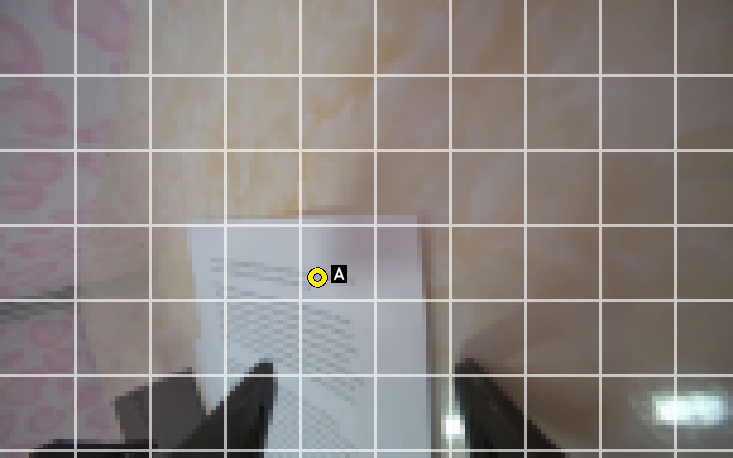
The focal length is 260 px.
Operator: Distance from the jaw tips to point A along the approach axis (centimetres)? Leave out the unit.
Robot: 4.8
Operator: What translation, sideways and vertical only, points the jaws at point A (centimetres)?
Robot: left by 2.3 / up by 0.6
